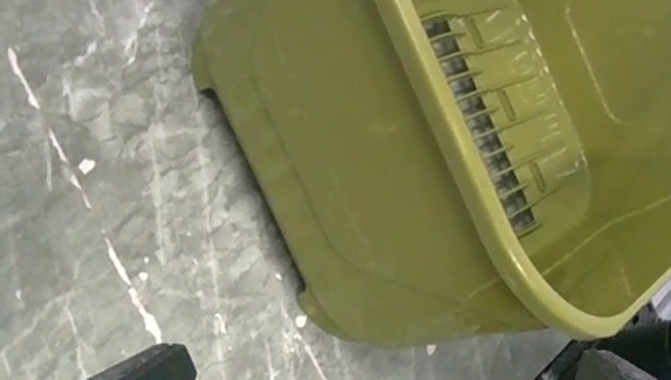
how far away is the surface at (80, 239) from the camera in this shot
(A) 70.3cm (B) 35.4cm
(B) 35.4cm
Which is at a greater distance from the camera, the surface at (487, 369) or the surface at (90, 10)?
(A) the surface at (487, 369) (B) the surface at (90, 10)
(A) the surface at (487, 369)
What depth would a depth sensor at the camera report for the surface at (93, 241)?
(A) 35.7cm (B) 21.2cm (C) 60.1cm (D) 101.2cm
(A) 35.7cm
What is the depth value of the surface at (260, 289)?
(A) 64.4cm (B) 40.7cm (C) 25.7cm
(B) 40.7cm
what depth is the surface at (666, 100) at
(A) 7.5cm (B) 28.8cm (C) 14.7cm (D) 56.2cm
(D) 56.2cm
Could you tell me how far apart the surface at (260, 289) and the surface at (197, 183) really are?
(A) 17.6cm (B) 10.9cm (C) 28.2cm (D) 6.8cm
(D) 6.8cm
